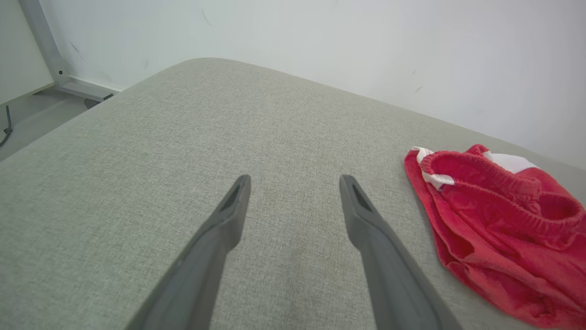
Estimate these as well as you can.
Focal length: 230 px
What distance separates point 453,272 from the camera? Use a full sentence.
Relative to the camera, point 453,272 sits at a depth of 159 mm.
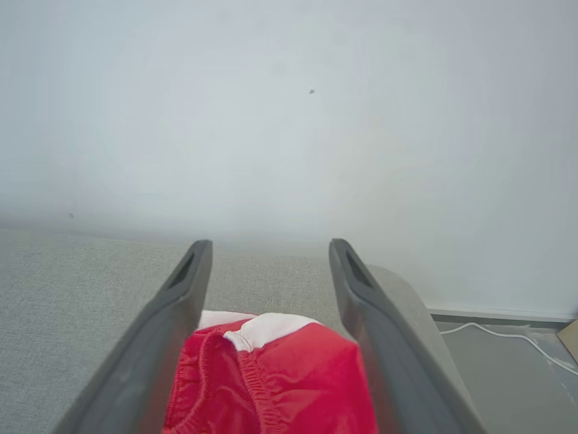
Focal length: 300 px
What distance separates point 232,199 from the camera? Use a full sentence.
Relative to the camera, point 232,199 sits at a depth of 514 mm.
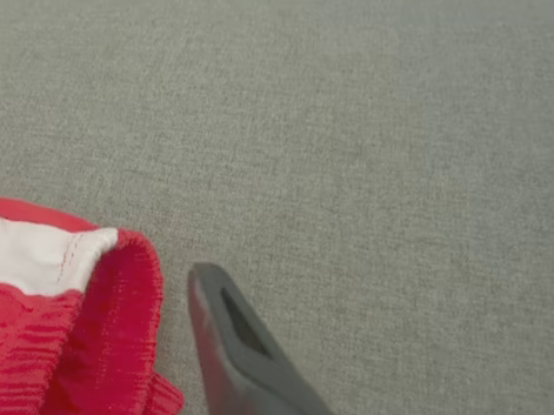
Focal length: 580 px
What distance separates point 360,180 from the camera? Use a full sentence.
Relative to the camera, point 360,180 sits at a depth of 231 mm.
